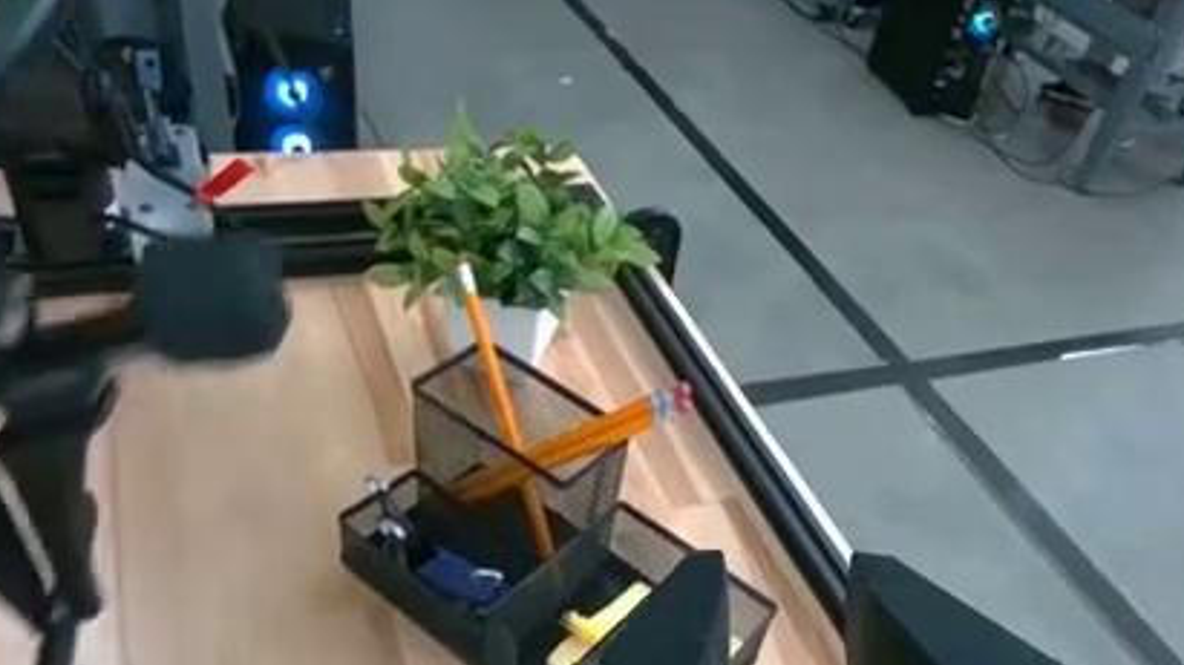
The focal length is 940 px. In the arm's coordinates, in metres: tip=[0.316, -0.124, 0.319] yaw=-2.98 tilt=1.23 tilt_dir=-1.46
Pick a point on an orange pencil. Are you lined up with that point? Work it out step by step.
Orange pencil: at (468, 277)
Where the gripper would land if lowered vertically: below the picture
Error right in the picture ≈ -0.115 m
Error up in the picture ≈ 0.366 m
Picture right, in the arm's axes = (cos(yaw), sin(yaw)) = (cos(-2.98), sin(-2.98)) = (-0.987, -0.161)
Picture up, in the arm's axes = (-sin(yaw), cos(yaw)) = (0.161, -0.987)
Move = error right × picture right + error up × picture up = -0.115 × (-0.987, -0.161) + 0.366 × (0.161, -0.987) = (0.172, -0.343) m
Goal = tip + move = (0.316, -0.124) + (0.172, -0.343) = (0.488, -0.467) m
Length of the move = √(0.172² + (-0.343)²) = 0.384 m
Lined up (within 0.02 m)? 0.384 ≥ 0.02, so no
